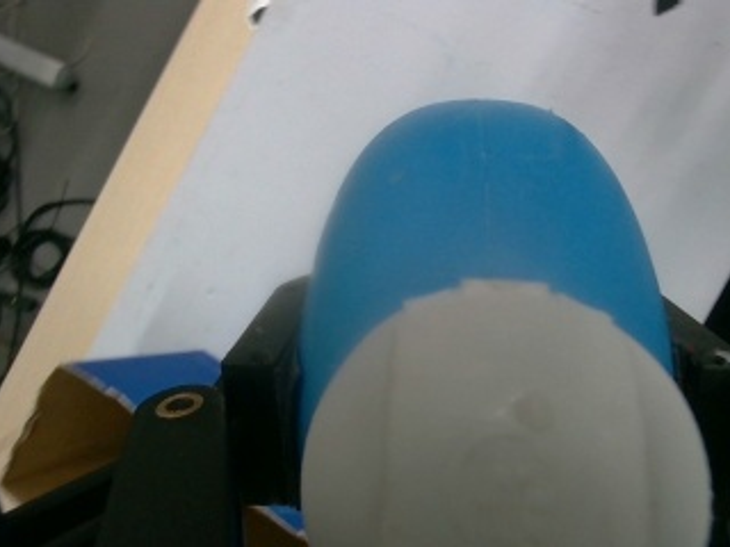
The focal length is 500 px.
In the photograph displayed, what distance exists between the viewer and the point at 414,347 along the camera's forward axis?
61 millimetres

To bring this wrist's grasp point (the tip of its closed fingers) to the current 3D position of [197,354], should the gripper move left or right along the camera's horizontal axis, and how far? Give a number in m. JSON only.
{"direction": "left", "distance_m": 0.181}

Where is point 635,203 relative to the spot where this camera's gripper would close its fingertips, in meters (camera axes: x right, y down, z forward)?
(0.221, -0.070, 0.308)

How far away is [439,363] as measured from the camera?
0.060 meters

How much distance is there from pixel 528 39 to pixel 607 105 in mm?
99

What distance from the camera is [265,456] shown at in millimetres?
77

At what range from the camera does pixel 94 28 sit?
1.407m

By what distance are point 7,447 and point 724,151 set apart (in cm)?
79.0

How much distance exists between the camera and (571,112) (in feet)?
1.442

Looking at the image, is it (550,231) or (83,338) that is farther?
(83,338)

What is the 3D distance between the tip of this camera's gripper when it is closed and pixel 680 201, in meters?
0.400

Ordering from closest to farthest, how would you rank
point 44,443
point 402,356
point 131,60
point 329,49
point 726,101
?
point 402,356
point 44,443
point 726,101
point 329,49
point 131,60

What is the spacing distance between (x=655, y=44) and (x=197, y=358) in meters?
0.513

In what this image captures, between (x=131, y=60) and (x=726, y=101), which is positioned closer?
(x=726, y=101)

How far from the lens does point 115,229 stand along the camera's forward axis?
1.837 ft

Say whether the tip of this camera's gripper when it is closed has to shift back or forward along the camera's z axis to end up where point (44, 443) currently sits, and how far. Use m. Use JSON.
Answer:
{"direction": "forward", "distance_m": 0.267}

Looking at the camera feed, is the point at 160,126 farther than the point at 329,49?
Yes

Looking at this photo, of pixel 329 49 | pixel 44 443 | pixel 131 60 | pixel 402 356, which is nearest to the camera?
pixel 402 356

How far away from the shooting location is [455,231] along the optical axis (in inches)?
2.81

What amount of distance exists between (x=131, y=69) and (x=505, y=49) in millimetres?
1227

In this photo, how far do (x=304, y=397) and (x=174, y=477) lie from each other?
0.077 feet

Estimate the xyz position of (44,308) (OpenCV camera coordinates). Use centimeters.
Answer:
(-35.2, 3.9, 57.9)

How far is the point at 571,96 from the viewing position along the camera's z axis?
441mm

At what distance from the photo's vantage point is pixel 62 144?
55.68 inches

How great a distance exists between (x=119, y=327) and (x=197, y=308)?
0.092 meters

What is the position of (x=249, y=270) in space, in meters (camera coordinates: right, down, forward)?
(-0.114, -0.003, 0.510)

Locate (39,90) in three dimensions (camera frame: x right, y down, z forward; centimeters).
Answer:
(-88.5, -50.4, 143.8)
